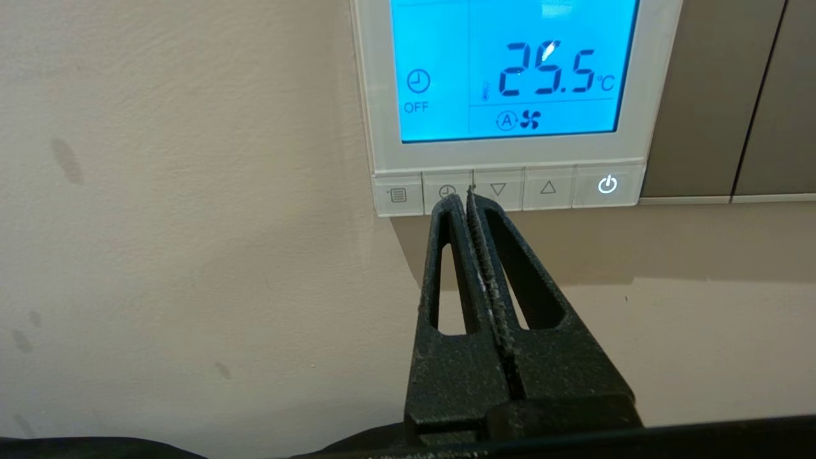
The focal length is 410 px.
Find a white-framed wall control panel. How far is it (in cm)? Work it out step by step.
Location: (510, 157)
Edge pixels: (366, 108), (657, 108)
Span in pixels = 657 - 366 = 291 px
Real span: about 8.1 cm
Distance = focal length * real span / span in pixels = 410 * 8.1 / 291 = 11.4 cm
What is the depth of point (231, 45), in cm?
12.2
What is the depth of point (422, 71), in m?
0.110
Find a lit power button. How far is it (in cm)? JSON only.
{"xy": [607, 184], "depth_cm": 12.4}
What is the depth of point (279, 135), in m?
0.135
